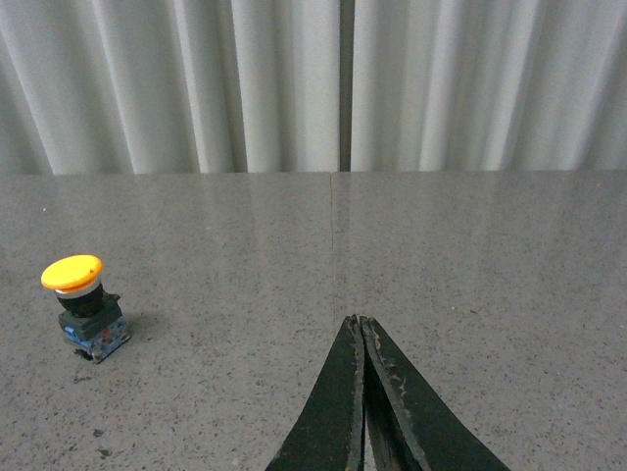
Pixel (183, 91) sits 0.637 metres from the camera.
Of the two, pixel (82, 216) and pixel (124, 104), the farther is pixel (124, 104).
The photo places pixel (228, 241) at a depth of 0.456 metres.
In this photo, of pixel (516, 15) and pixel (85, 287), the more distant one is pixel (516, 15).
